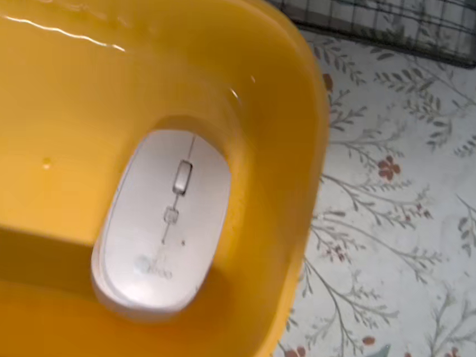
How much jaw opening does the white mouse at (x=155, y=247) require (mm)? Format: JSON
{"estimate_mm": 59}
